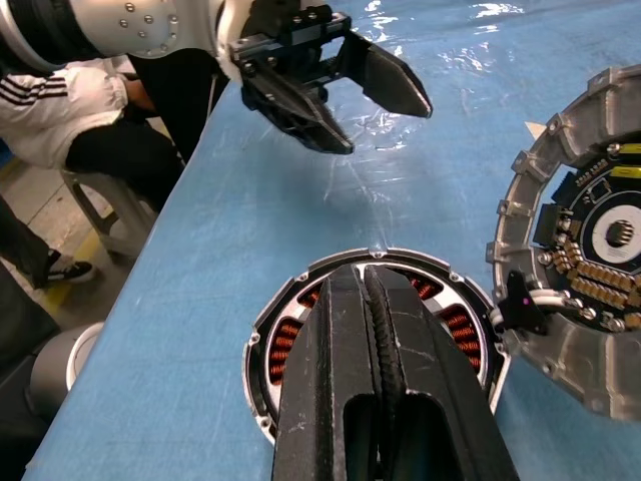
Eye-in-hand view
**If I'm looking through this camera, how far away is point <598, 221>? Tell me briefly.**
Maybe 11.4 centimetres.

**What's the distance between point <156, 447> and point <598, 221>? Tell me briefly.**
Straight line: 18.2 centimetres.

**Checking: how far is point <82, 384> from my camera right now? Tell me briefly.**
Maybe 19.9 centimetres.

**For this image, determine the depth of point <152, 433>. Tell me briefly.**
Looks like 17.1 centimetres.

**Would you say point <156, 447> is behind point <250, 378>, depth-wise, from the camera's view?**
yep

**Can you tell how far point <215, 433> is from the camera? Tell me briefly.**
16.5 centimetres, roughly.

